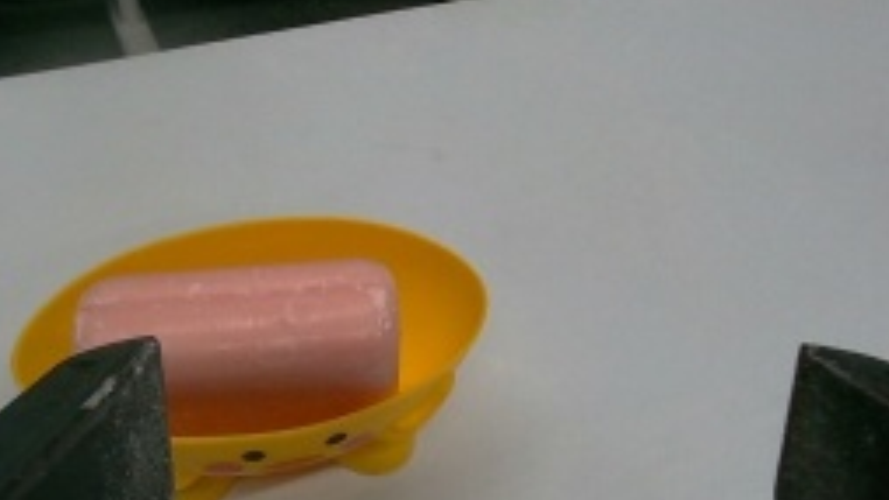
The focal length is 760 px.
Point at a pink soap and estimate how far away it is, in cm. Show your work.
Location: (278, 333)
Endpoints: (234, 271), (246, 431)
Size in the image = √((246 - 234)² + (431 - 271)²) = 160 px
True size ≈ 4.0 cm
Depth = focal length × true size / size in the image = 760 × 4.0 / 160 = 19.0 cm
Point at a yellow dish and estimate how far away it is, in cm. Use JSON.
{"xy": [358, 442], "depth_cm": 20.4}
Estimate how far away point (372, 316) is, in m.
0.179
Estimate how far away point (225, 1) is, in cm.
171.2
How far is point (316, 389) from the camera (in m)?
0.185
